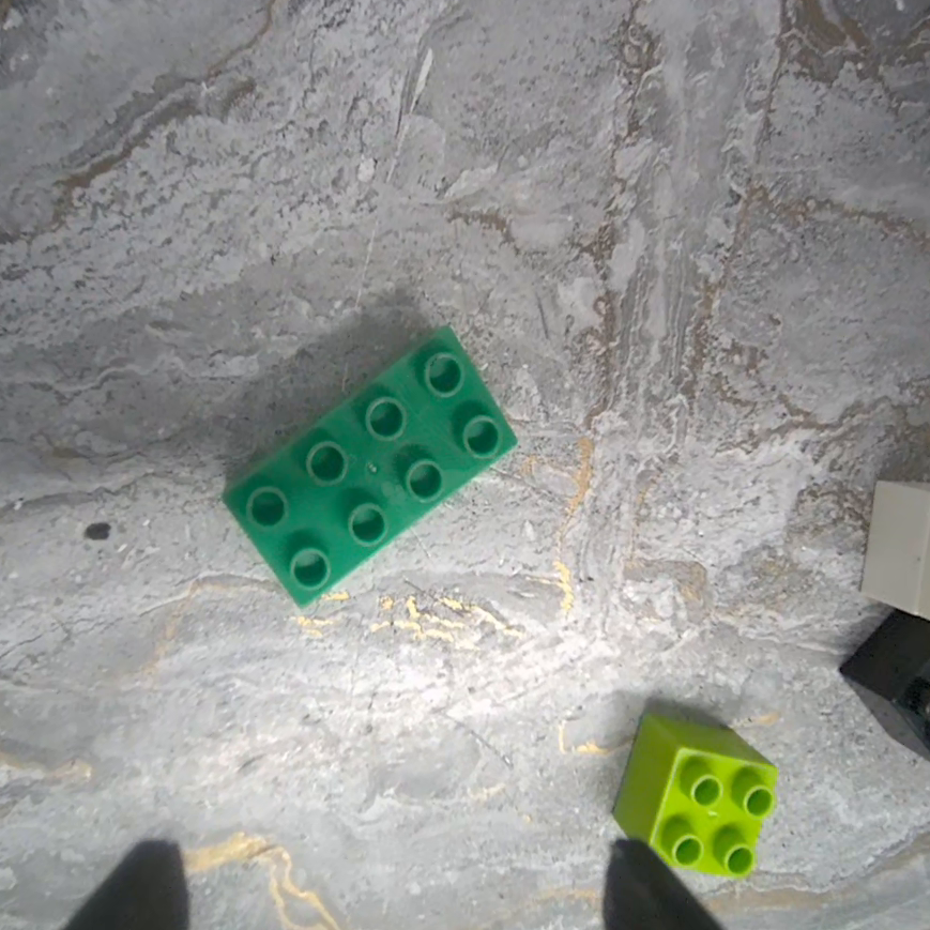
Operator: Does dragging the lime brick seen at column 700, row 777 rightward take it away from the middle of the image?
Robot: Yes
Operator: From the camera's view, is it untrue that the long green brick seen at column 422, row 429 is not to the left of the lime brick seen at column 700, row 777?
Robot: Yes
